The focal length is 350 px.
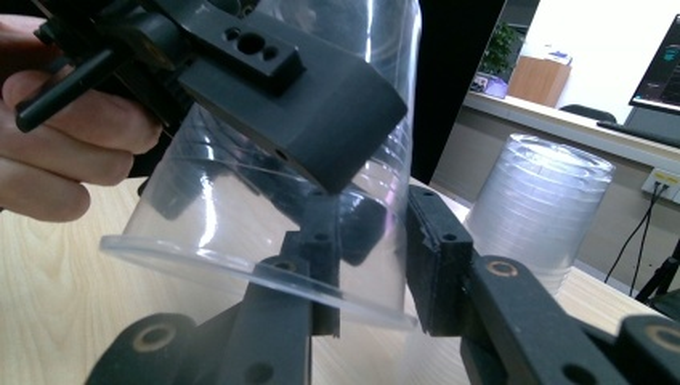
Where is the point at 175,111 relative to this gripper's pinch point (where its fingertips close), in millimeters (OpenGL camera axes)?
(-72, 37, -21)

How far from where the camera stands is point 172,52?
0.069m

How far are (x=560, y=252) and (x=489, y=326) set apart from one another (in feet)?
0.437

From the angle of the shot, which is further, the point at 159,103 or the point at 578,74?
the point at 578,74

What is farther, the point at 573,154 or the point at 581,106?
the point at 581,106

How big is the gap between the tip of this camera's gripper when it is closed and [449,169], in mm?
1907

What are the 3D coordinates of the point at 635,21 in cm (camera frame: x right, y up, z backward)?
(218.7, 125.8, -255.9)

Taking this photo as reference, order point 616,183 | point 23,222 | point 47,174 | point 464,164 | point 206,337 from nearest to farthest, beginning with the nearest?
point 206,337 < point 47,174 < point 23,222 < point 616,183 < point 464,164

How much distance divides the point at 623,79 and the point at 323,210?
3.480 metres

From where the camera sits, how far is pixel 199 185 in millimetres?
68

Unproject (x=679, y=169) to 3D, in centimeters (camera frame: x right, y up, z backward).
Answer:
(108.0, 7.3, -110.3)

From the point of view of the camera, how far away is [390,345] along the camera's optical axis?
0.277m

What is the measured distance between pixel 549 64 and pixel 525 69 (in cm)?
21.8

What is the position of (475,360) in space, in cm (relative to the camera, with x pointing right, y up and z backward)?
(2.7, -3.3, -6.9)

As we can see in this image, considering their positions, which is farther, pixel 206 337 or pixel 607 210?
pixel 607 210

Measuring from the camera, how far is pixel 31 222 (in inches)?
12.89

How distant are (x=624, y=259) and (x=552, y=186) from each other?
144.0cm

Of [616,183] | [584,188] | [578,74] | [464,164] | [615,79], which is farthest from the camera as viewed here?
[578,74]

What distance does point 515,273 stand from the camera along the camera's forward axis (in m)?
0.069

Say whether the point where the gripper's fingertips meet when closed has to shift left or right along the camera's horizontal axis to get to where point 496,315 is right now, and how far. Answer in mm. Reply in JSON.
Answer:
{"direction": "right", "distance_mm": 18}

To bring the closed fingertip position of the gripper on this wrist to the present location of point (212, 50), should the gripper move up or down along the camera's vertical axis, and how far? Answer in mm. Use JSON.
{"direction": "up", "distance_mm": 34}

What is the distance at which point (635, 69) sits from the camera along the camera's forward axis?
2.582 metres

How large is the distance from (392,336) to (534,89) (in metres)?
3.552

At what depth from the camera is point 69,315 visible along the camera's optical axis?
0.804ft

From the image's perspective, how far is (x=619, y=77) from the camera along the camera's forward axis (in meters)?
2.664

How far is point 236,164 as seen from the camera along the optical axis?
78 mm

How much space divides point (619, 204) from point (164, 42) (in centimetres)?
157.0
